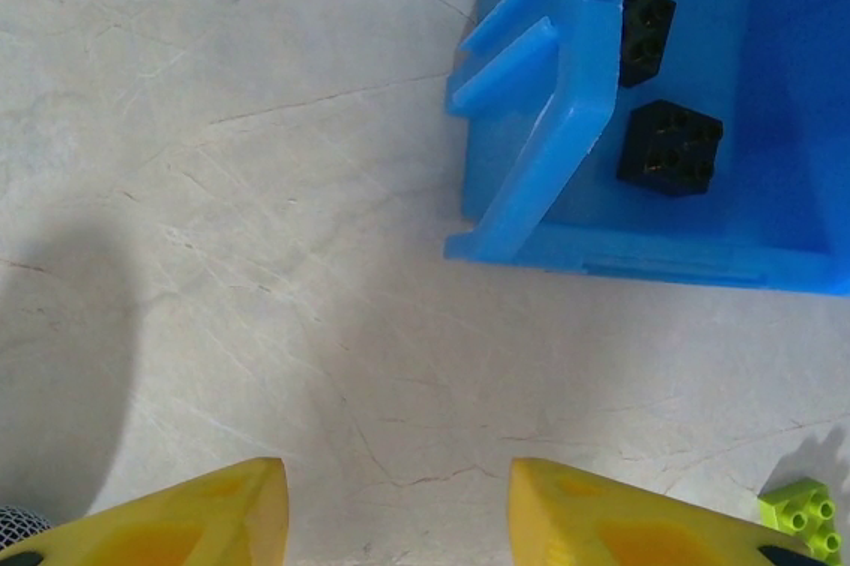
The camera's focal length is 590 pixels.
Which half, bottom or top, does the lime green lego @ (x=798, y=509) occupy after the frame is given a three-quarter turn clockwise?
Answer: top
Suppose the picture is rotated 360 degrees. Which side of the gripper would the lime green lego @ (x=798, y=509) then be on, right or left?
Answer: right
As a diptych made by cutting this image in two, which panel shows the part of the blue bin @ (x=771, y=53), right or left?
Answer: right
